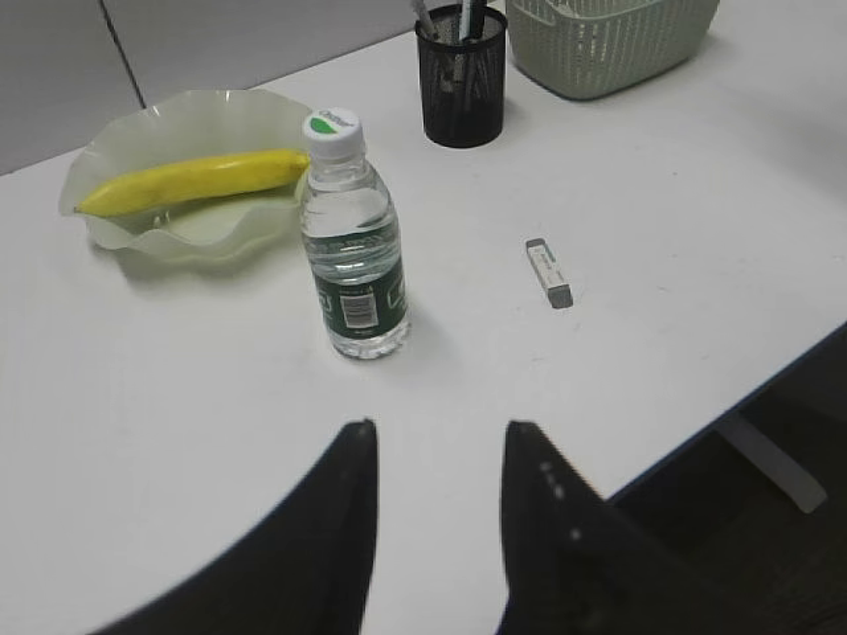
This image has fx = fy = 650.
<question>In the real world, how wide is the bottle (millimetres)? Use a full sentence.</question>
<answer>The physical width of the bottle comes out to 57mm.</answer>
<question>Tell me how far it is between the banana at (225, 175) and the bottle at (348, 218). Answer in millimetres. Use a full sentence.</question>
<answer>Taking depth into account, the banana at (225, 175) and the bottle at (348, 218) are 225mm apart.</answer>
